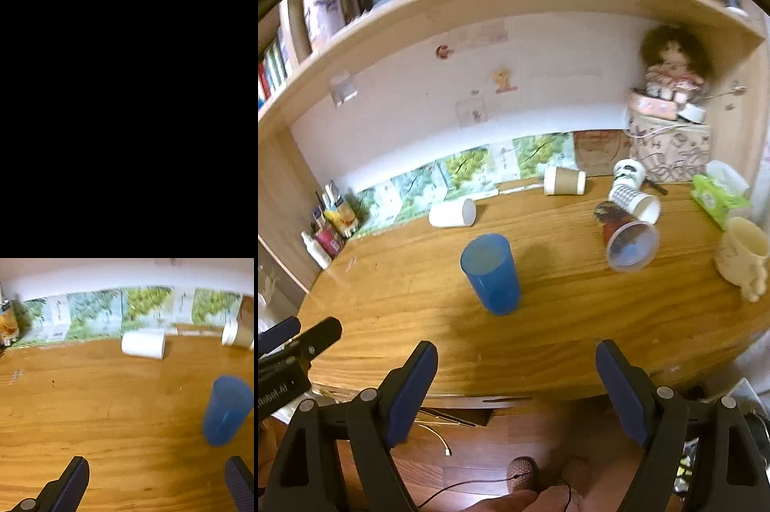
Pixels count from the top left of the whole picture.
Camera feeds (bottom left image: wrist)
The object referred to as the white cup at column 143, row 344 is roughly 9.4 centimetres long.
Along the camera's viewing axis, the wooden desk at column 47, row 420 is 35.9 centimetres out.
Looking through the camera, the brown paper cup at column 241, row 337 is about 49.5 centimetres away.
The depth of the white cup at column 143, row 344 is 44.4 centimetres.
